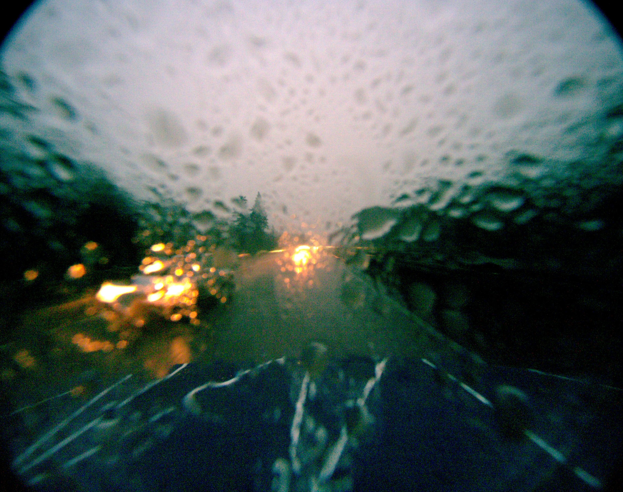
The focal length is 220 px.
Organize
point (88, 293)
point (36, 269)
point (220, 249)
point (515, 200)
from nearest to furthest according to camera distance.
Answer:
1. point (88, 293)
2. point (36, 269)
3. point (515, 200)
4. point (220, 249)

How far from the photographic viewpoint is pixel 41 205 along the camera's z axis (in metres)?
22.4

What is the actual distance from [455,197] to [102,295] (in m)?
54.6

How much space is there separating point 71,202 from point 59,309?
3674 cm

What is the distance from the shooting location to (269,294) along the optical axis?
752 cm

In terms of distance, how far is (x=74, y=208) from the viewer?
30.4 metres

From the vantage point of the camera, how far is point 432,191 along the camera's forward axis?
5546cm

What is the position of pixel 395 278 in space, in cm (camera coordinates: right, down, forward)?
(359, 131, 954)

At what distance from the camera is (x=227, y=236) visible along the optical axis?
76478 mm

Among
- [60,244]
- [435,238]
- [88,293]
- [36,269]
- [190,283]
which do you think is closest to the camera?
[190,283]

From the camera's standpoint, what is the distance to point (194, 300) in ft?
17.0

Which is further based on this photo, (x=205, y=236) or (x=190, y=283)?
(x=205, y=236)

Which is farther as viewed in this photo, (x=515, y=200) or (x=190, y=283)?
(x=515, y=200)

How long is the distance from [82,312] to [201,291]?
13.2ft

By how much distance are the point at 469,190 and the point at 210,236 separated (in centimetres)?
5836

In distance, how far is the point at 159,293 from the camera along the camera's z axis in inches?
189

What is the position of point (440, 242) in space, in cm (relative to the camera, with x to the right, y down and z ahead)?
(3295, -165, 5624)

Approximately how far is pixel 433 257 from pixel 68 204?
42.6 metres

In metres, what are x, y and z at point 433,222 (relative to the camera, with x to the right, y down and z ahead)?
(29.72, -6.46, 53.80)

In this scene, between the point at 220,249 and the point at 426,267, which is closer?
the point at 426,267

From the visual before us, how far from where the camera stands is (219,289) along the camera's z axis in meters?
6.67

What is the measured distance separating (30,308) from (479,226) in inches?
2022

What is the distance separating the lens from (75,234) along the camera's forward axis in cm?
2124
